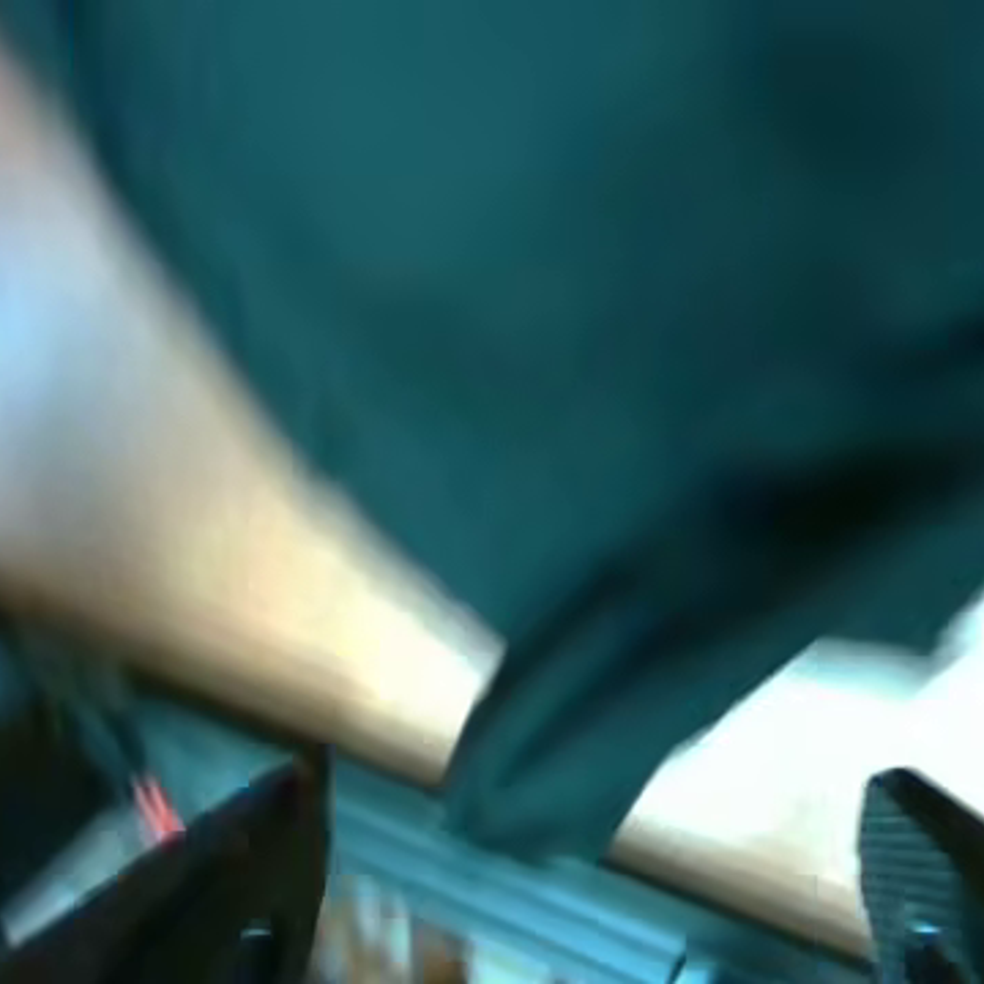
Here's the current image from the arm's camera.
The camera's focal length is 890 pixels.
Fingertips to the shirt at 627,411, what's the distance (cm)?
13.1 centimetres

